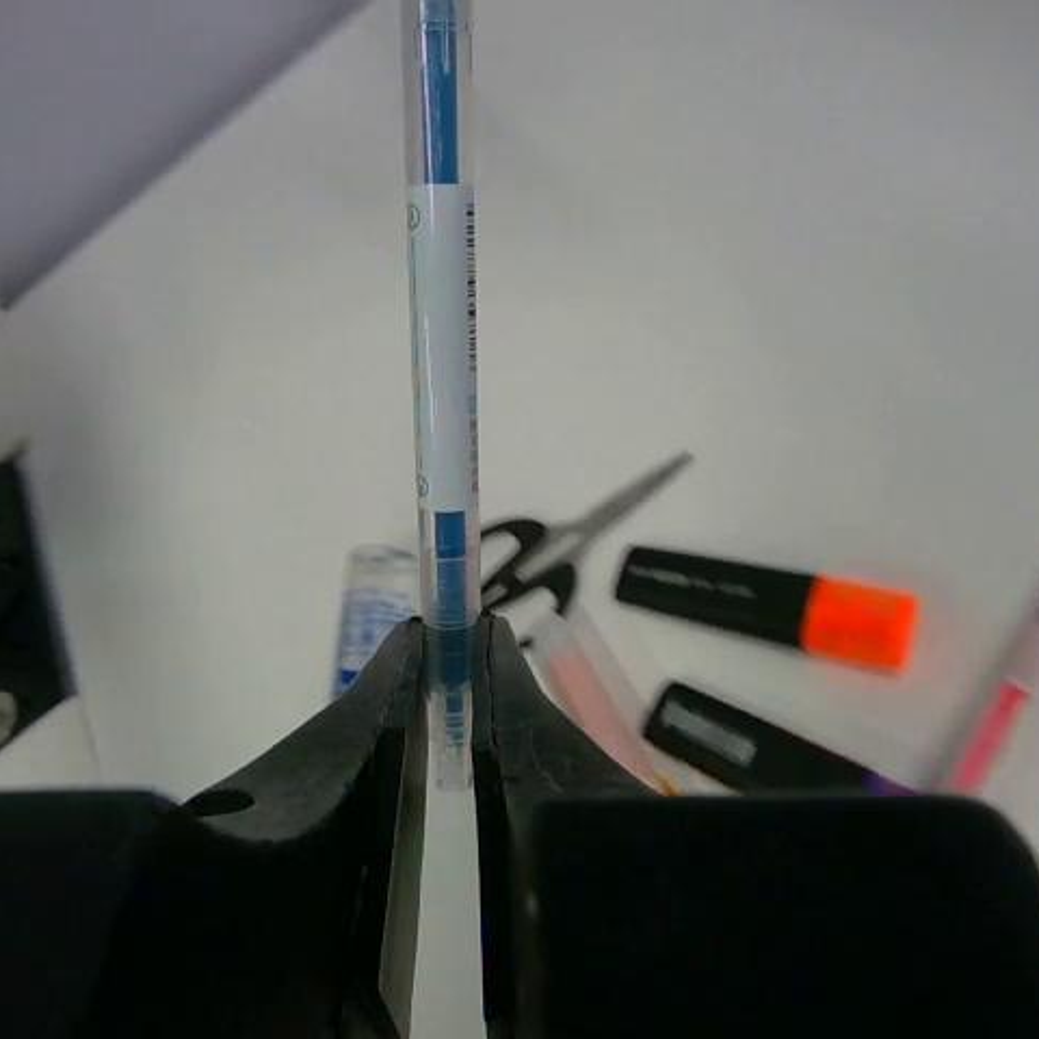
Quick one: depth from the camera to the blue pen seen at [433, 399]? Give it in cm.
13.1 centimetres.
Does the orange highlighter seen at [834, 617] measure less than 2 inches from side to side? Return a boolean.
True
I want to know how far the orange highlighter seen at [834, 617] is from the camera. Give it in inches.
11.2 inches.
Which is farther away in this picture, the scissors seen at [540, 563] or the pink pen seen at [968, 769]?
The scissors.
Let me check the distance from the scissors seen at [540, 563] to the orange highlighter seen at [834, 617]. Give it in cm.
11.9 centimetres.
